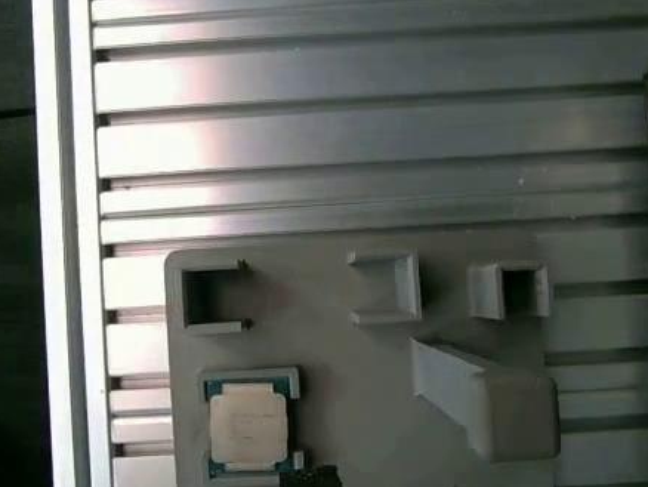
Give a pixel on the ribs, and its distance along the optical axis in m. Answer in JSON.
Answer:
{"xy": [293, 82], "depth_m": 0.358}

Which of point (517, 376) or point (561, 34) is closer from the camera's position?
point (517, 376)

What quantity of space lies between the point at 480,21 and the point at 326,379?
23.4 centimetres

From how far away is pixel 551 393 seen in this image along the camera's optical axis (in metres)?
0.207

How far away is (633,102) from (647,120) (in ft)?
0.053

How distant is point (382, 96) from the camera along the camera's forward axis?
361 millimetres

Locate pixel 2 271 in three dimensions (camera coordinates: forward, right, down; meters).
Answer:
(1.152, -0.661, 0.057)

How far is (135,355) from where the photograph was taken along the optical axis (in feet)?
1.122

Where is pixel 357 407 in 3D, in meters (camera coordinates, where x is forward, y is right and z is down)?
(0.341, 0.019, 0.096)

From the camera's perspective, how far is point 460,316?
34.9cm

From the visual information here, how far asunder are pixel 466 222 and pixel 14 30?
1.204m

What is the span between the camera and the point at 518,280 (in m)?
0.334

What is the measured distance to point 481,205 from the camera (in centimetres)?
36.0

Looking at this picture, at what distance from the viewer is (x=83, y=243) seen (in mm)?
344

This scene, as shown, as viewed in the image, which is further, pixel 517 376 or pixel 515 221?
pixel 515 221

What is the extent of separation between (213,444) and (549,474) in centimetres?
19.5

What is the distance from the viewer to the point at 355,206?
0.356 meters

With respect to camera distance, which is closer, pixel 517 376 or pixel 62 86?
pixel 517 376
